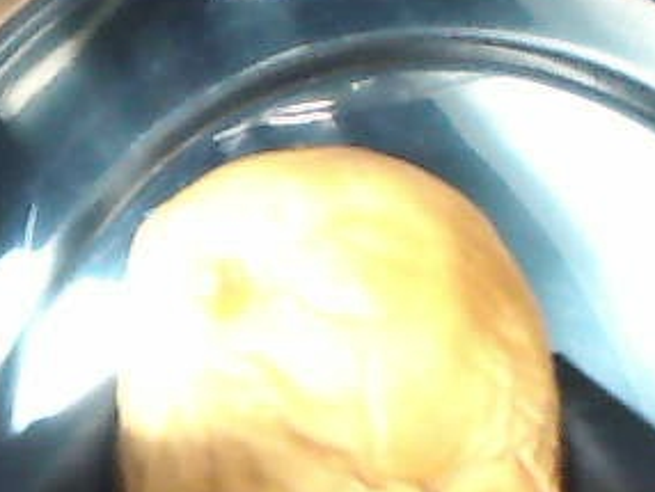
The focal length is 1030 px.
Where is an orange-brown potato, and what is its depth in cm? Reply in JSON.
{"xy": [349, 426], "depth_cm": 9.3}
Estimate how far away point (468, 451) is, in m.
0.10
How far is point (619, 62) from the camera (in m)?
0.15
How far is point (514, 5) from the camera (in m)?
0.15
